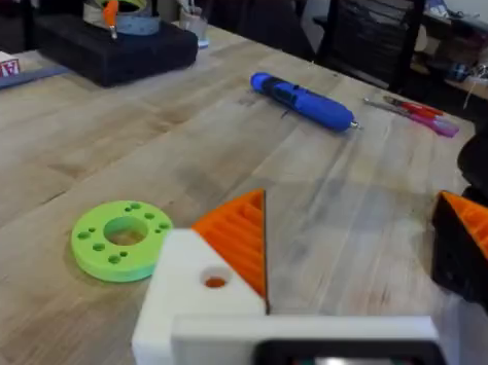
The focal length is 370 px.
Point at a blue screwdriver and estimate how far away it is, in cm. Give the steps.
Pixel: (303, 101)
Endpoints: (297, 114), (309, 90)
Apparent size = sqrt((309 - 297)^2 + (114 - 90)^2) = 27 px
Physical size ≈ 4.7 cm
Depth = focal length * physical size / apparent size = 370 * 4.7 / 27 = 64.4 cm
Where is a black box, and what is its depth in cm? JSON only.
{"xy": [117, 46], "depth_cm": 58.1}
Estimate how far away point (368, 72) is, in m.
1.808
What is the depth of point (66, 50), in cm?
59.6
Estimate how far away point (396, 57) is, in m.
1.707
